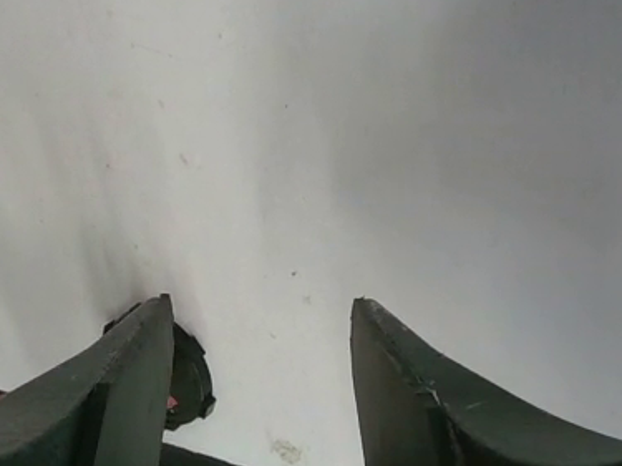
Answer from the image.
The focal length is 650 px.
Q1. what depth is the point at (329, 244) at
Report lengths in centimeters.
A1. 21cm from the camera.

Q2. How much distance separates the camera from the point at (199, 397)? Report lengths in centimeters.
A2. Estimated at 26cm.

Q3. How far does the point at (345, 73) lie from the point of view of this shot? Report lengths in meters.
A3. Around 0.18m.

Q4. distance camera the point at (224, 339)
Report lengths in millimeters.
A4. 249mm from the camera.

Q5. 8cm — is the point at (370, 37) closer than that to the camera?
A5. no

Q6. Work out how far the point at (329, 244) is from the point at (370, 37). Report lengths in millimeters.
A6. Estimated: 65mm.

